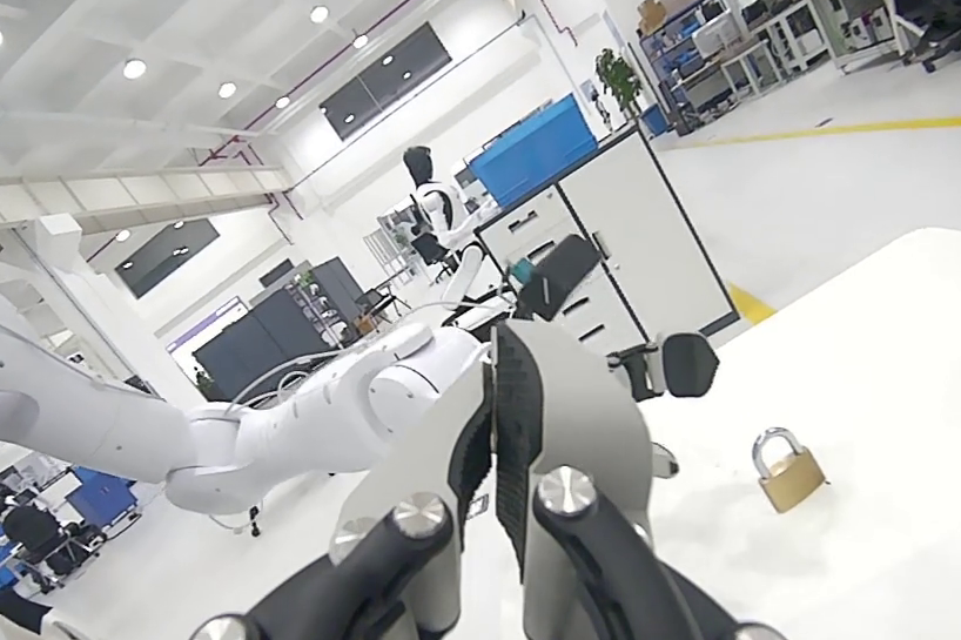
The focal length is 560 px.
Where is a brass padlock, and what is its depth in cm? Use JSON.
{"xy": [792, 477], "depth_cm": 41.7}
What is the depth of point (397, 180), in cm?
599.5
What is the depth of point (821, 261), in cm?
231.8
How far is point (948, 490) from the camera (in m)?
0.345
